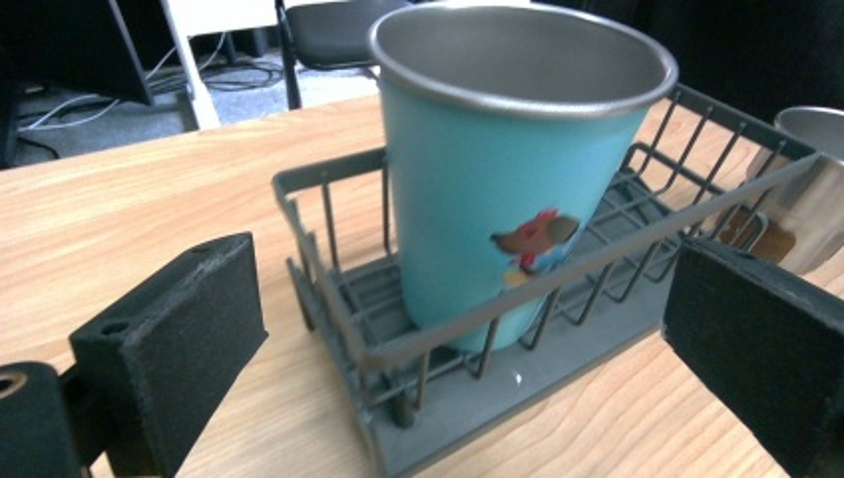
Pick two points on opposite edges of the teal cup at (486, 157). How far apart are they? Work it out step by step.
Actual span ≈ 6.9 cm
Endpoints: (388, 170), (631, 139)
Apparent span = √((631 - 388)² + (170 - 139)²) = 245 px
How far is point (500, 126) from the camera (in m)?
0.098
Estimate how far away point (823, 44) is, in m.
1.006
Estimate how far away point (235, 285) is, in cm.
7.8
